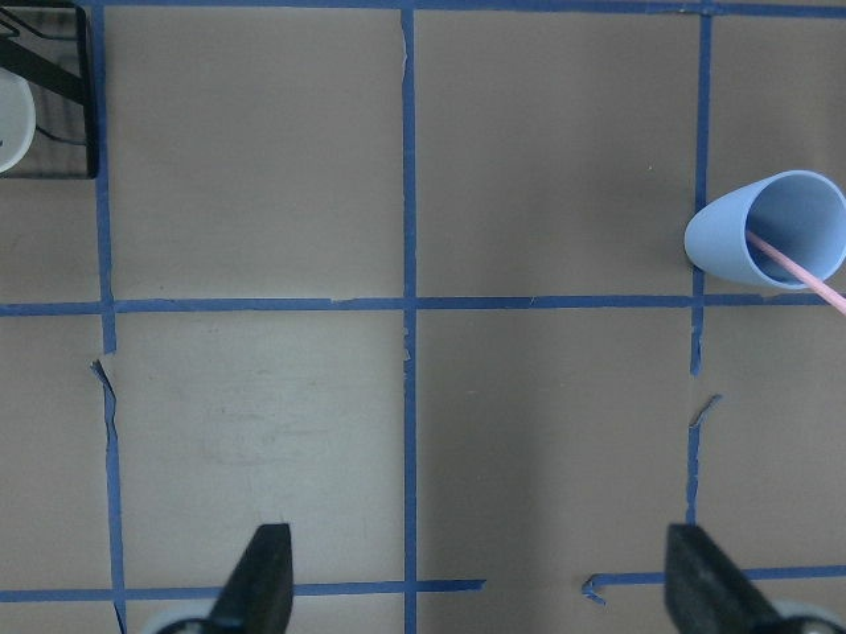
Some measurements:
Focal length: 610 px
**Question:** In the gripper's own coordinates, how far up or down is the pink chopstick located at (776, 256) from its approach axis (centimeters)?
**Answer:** up by 7 cm

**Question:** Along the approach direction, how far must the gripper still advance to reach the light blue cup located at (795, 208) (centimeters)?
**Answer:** 31 cm

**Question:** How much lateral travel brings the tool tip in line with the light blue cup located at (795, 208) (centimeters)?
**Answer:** right by 26 cm

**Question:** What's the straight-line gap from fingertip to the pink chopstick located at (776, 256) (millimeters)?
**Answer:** 388 mm

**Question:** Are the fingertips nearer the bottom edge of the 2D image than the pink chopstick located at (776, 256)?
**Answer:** yes

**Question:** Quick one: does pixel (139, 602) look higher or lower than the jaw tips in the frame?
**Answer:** lower

